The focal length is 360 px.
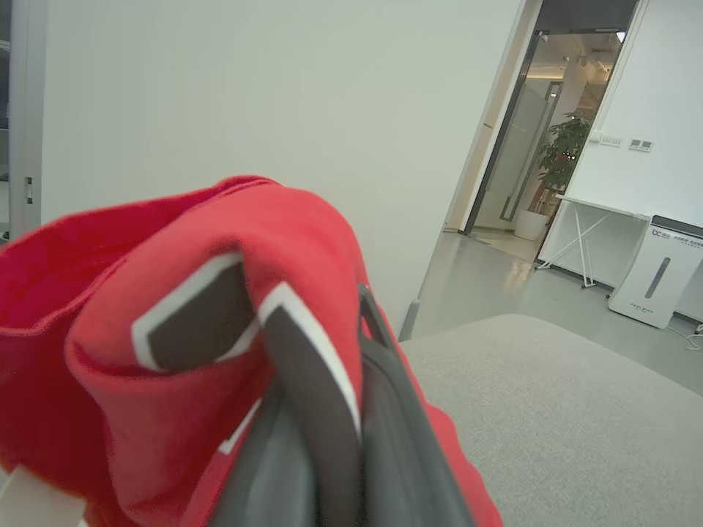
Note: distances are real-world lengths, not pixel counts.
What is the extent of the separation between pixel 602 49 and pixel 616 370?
4488 mm

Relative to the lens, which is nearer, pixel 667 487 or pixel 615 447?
pixel 667 487

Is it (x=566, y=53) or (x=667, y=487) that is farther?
(x=566, y=53)

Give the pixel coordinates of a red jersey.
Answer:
(116, 350)

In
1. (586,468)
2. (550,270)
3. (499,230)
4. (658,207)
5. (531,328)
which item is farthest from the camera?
(499,230)

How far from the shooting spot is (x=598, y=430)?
1.554 feet

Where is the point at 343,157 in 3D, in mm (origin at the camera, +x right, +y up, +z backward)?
(-17, 219, -748)

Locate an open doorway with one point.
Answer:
(548, 147)

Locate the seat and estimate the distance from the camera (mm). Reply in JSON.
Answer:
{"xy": [577, 416], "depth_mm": 487}

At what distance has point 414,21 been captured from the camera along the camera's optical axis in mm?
722

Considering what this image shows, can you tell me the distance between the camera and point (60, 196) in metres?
0.457

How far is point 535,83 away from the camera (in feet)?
13.117

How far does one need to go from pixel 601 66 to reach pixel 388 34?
445.8 cm

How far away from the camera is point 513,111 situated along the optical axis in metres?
3.947

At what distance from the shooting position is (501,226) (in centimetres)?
467.6

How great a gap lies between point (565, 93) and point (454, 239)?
2098 millimetres

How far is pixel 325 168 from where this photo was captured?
28.66 inches

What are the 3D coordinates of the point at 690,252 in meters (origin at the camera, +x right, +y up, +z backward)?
(2.338, 0.074, -2.562)

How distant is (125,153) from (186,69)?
14.9 cm

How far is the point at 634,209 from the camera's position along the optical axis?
121.83 inches
